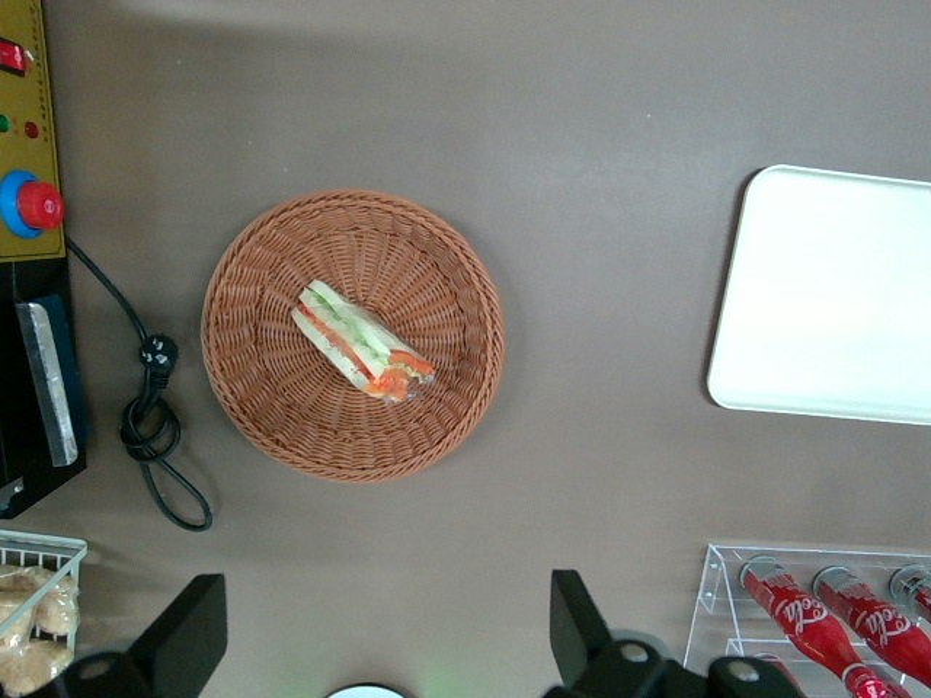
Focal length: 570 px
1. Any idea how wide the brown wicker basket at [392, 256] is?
11.5 inches
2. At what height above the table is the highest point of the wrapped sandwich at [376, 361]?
4.2 inches
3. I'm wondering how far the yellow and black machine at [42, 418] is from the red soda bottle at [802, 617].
30.2 inches
